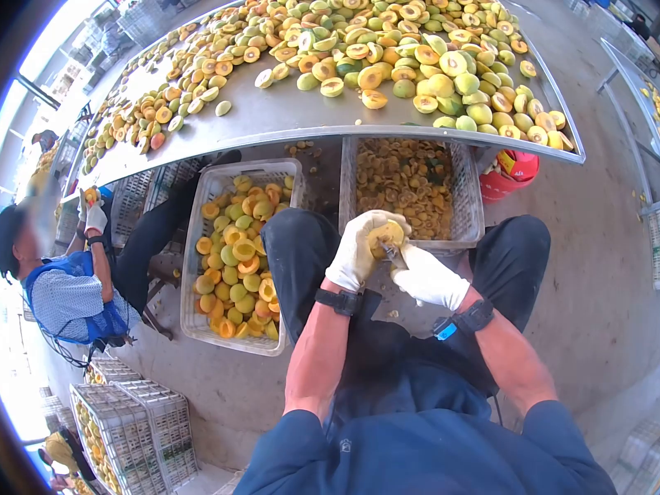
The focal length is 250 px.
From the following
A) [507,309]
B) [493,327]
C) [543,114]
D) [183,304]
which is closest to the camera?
[493,327]

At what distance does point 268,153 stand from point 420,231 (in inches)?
27.75

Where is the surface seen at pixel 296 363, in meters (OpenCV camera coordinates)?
(-0.055, 0.175, 0.356)

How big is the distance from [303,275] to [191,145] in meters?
0.54

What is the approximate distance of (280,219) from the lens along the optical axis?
409 millimetres

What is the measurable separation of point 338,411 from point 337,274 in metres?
0.25

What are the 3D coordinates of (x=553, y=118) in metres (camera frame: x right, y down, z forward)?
(0.540, -0.336, 0.379)

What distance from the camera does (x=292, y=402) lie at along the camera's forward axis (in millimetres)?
317

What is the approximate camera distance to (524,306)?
0.33 m

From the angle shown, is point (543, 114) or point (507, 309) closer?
point (507, 309)

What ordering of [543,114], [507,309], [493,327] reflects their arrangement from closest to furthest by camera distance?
[493,327] → [507,309] → [543,114]

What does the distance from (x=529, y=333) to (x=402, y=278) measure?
2.415 feet

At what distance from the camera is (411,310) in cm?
79.0

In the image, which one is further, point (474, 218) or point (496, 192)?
point (496, 192)

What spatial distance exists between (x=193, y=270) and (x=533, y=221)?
869 mm

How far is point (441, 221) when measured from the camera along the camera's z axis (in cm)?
75.3

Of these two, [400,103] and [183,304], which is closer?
[400,103]

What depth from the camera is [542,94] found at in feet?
1.38

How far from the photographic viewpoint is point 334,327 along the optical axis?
0.37 m

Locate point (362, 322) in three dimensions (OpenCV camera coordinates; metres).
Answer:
(0.056, 0.131, 0.424)

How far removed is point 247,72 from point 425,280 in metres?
0.80

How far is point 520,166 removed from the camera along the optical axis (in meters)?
0.52

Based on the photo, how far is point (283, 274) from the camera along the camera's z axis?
1.310 ft
